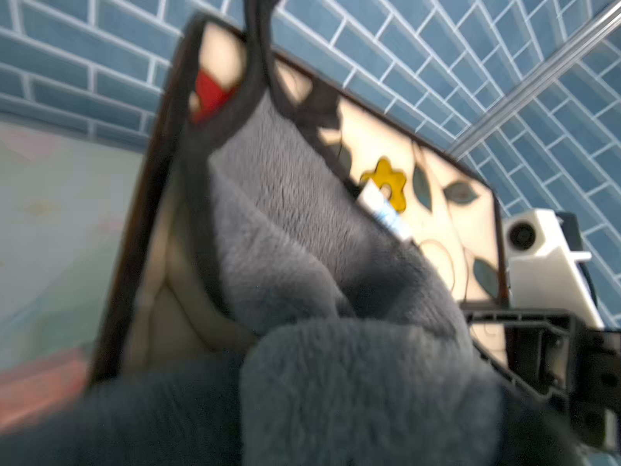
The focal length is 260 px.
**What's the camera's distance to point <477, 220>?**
18 centimetres.

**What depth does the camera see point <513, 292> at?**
18 centimetres.

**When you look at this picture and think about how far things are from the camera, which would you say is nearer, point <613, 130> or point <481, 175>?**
Point <613, 130>.

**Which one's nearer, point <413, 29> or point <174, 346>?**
Point <174, 346>.

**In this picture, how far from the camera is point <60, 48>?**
33 centimetres.

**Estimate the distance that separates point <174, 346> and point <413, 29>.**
53 centimetres.

